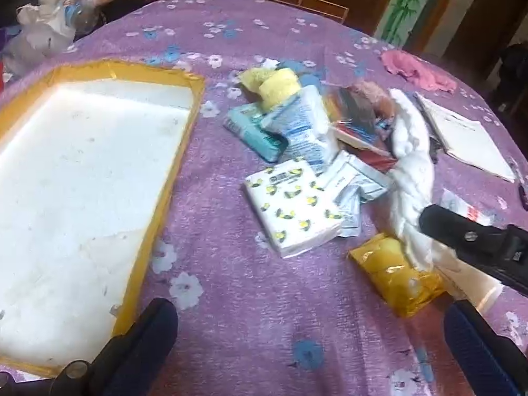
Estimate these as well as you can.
I'm curious how wide the lemon-print tissue pack seen at (x=299, y=219) is. (in mm)
54mm.
Is the yellow pouch seen at (x=408, y=288) or the pink cloth seen at (x=399, y=62) the nearer one?
The yellow pouch.
